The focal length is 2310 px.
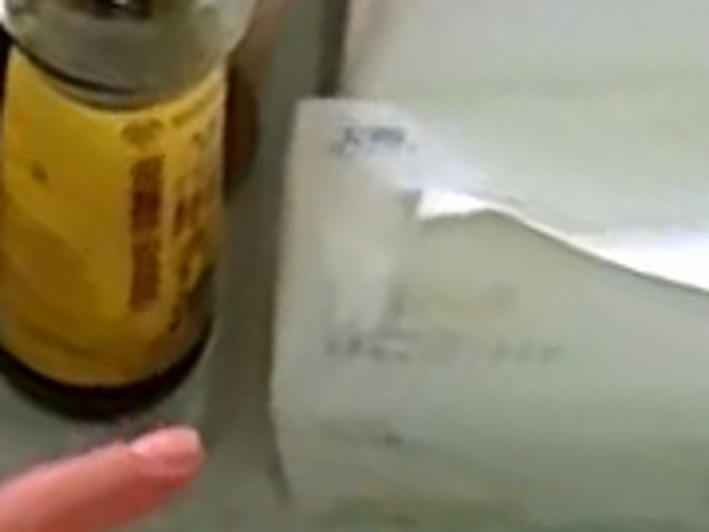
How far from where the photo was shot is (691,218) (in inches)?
22.52

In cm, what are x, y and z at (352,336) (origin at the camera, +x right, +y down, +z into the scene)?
(-0.1, 1.7, 57.0)

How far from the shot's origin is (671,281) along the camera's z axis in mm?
562

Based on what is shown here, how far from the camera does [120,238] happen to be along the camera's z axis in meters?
0.558

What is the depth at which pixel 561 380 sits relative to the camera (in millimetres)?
569

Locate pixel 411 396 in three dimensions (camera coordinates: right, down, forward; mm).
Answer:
(14, 32, 574)

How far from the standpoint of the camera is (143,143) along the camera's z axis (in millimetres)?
529

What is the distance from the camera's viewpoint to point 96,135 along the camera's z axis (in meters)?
0.529

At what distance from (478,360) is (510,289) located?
0.019m

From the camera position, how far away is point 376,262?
1.879 ft

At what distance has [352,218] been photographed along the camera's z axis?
584 millimetres

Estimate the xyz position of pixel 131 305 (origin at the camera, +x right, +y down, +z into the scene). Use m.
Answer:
(-0.056, 0.010, 0.585)

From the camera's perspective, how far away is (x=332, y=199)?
1.937 ft
